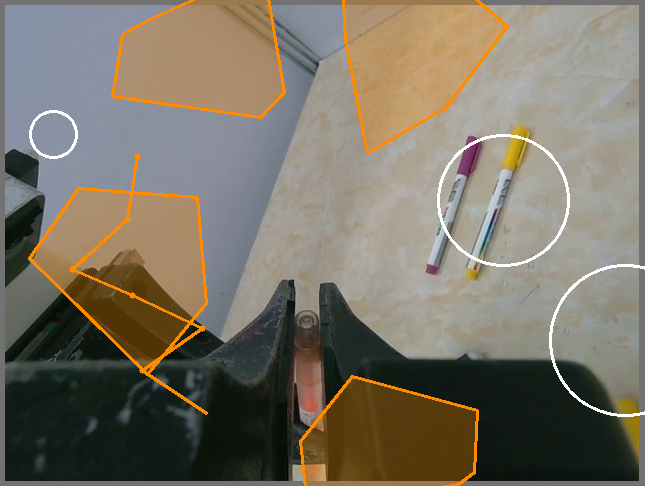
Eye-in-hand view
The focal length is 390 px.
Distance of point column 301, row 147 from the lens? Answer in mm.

About 708 millimetres.

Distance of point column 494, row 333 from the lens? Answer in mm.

About 298 millimetres.

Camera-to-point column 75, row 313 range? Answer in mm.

About 151 millimetres.

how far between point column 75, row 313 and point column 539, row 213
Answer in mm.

About 314 millimetres.

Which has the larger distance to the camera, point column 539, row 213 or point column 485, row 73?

Point column 485, row 73.

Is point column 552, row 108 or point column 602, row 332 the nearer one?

Point column 602, row 332.

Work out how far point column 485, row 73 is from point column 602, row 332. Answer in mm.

About 287 millimetres.

